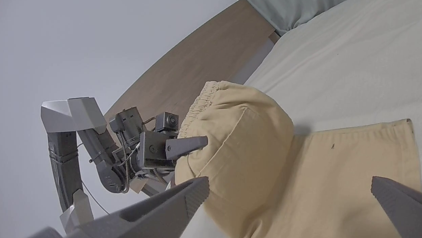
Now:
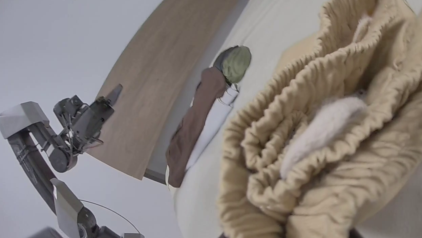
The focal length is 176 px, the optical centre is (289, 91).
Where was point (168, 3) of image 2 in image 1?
[200, 34]
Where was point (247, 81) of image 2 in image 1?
hidden
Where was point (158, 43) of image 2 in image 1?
[183, 70]
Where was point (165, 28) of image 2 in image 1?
[192, 57]
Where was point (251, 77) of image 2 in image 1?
hidden
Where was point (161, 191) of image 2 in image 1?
hidden
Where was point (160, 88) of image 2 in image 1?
[176, 112]
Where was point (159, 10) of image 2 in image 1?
[190, 39]
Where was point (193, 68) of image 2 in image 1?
hidden
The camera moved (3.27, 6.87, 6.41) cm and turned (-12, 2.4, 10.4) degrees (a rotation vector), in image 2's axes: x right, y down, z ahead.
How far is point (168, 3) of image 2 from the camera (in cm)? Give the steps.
Match in image 1: (200, 34)
Lens distortion: too large to triangulate
Estimated depth ≈ 89.0 cm
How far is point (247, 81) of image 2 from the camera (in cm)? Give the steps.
Match in image 1: hidden, so can't triangulate
Estimated depth ≈ 42.6 cm
